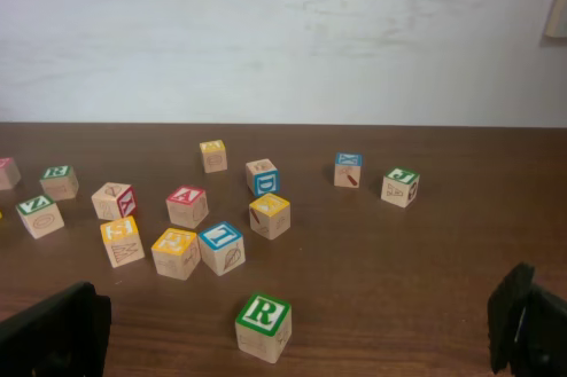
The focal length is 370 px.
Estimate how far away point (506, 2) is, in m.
0.513
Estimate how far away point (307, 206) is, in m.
0.423
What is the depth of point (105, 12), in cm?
56.9
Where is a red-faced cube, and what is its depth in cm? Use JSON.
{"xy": [186, 201], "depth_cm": 38.9}
